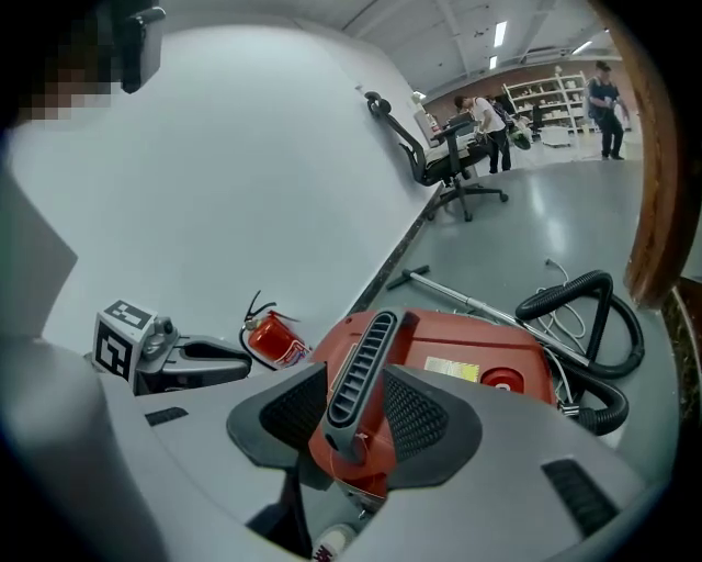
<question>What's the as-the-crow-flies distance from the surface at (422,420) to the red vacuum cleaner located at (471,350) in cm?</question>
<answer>The distance is about 8.9 cm.</answer>
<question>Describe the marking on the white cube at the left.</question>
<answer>Black and white square fiducial markers</answer>
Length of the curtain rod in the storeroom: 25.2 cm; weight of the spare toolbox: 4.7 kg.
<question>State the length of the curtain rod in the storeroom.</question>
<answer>25.2 cm</answer>
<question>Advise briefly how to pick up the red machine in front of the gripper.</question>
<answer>Grip it firmly by its top handle</answer>
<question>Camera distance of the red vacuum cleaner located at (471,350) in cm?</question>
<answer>About 12.2 cm from the camera.</answer>
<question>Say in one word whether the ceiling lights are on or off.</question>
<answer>On</answer>
